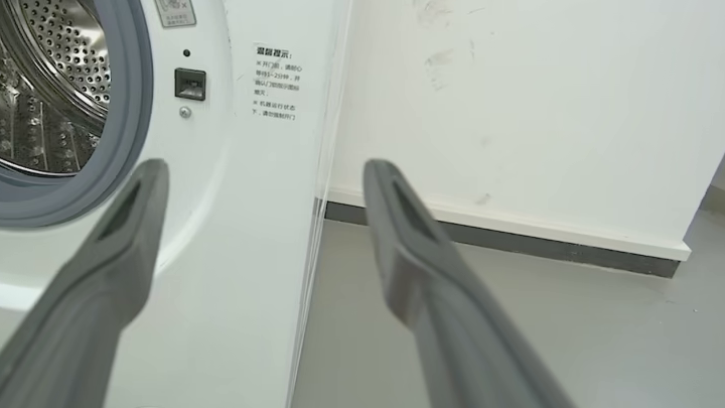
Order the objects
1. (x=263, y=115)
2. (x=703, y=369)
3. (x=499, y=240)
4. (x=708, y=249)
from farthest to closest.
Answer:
1. (x=708, y=249)
2. (x=499, y=240)
3. (x=703, y=369)
4. (x=263, y=115)

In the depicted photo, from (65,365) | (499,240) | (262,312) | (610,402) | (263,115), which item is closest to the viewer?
(65,365)

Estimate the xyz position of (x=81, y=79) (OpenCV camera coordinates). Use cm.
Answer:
(-46.2, -20.4, 73.2)

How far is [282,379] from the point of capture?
454mm

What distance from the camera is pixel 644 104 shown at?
0.942 meters

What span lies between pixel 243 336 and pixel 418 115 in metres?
0.640

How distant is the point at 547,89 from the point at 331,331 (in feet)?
1.840

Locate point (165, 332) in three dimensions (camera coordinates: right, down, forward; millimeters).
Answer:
(-176, 117, 433)

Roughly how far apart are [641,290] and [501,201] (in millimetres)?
303

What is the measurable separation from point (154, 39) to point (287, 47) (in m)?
0.100

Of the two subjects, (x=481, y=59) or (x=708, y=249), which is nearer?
(x=481, y=59)

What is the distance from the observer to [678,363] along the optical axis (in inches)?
36.10

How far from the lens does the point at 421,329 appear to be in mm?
88

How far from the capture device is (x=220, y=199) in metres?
0.356

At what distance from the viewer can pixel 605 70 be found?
2.994 ft

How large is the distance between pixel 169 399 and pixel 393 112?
0.655m

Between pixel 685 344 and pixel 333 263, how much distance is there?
59.8cm

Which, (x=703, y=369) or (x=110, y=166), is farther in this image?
(x=703, y=369)

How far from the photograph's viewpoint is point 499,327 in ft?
0.259

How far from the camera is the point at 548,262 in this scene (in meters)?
1.100

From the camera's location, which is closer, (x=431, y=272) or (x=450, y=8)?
(x=431, y=272)

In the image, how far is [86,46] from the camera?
0.706 metres

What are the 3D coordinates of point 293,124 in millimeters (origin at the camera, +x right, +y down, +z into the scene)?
(-45, -53, 323)
